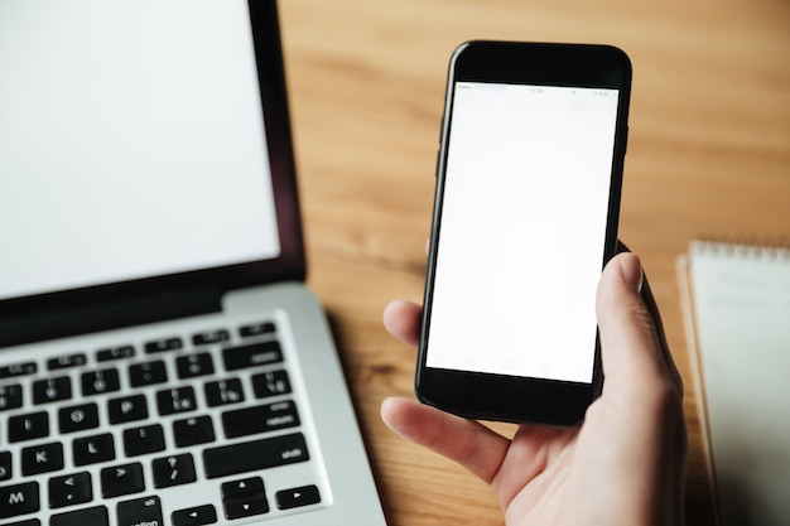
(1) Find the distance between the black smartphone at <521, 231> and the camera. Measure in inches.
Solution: 19
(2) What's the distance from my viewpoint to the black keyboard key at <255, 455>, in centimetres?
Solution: 48
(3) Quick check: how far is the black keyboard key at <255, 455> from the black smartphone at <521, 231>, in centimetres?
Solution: 13
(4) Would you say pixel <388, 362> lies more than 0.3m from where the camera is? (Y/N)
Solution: Y
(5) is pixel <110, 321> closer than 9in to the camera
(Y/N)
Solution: N
